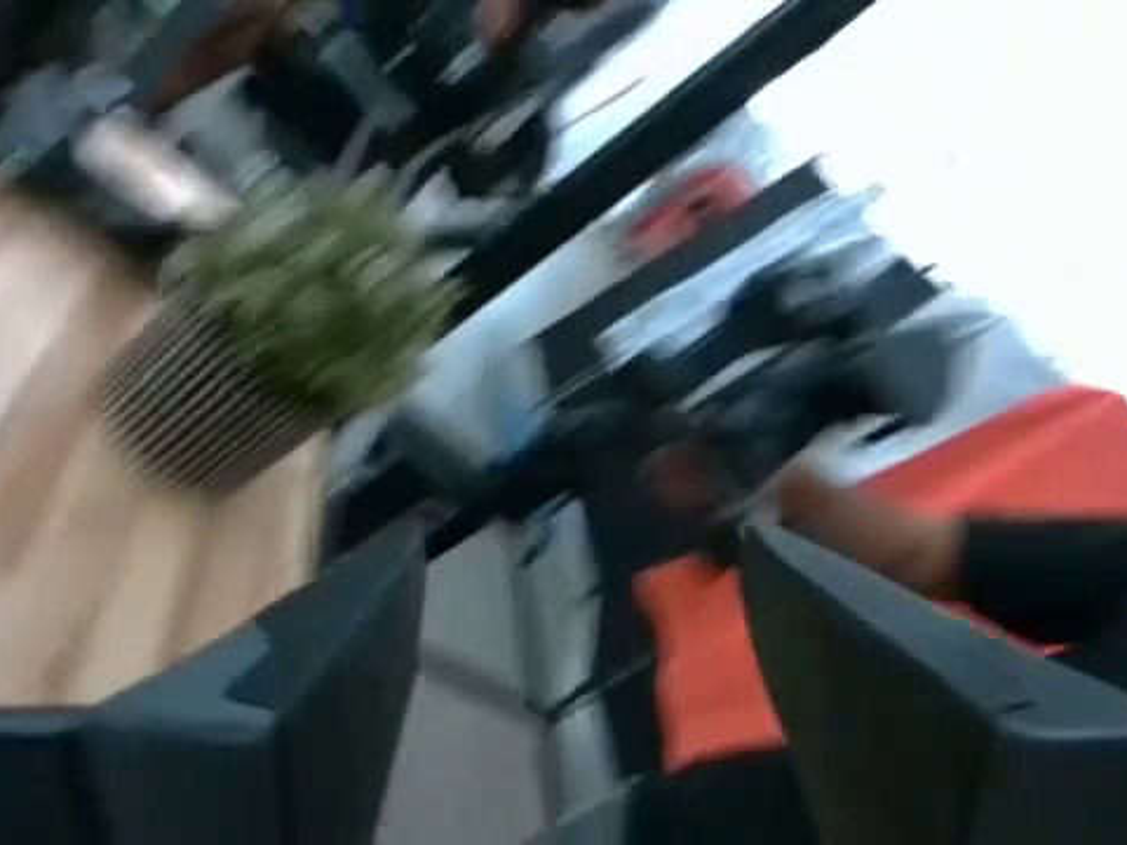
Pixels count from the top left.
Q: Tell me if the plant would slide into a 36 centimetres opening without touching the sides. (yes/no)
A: Yes
